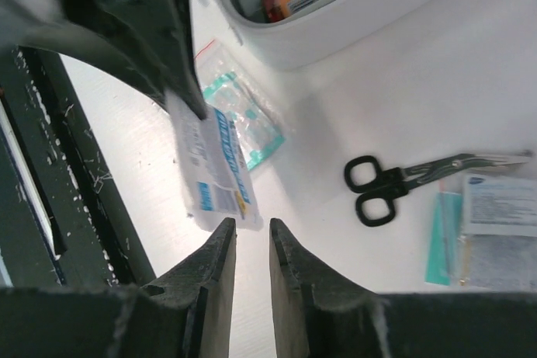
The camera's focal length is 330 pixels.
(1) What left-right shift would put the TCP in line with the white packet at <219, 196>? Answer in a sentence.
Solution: Taken left-right from the claw, the white packet at <219, 196> is located 1.8 cm left.
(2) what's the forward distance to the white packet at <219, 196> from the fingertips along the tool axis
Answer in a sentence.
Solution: Along the gripper's pointing direction, the white packet at <219, 196> lies ahead of the fingertips by 3.5 cm.
